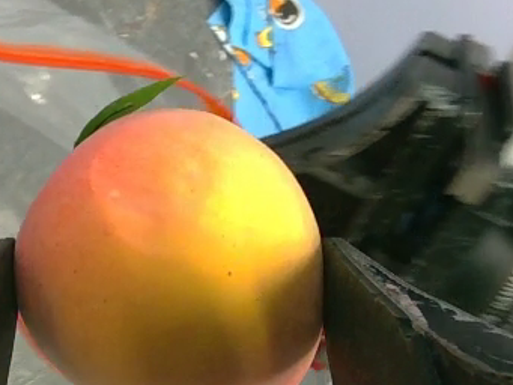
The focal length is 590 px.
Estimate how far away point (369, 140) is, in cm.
16.0
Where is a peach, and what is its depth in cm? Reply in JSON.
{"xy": [172, 268], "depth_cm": 11.3}
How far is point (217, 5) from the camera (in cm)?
58.1
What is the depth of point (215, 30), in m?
0.563
